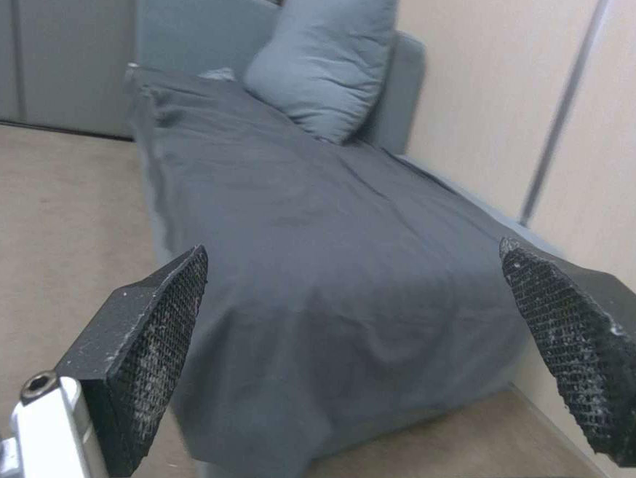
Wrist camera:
depth of point (295, 287) (m):
0.395
Euclidean distance point (295, 287) to point (391, 295) (m):
0.148
depth to point (60, 65) (m):
1.287
foreground pick, point (203, 224) vs point (589, 145):
point (203, 224)
depth reading for point (268, 130) (m):
0.900
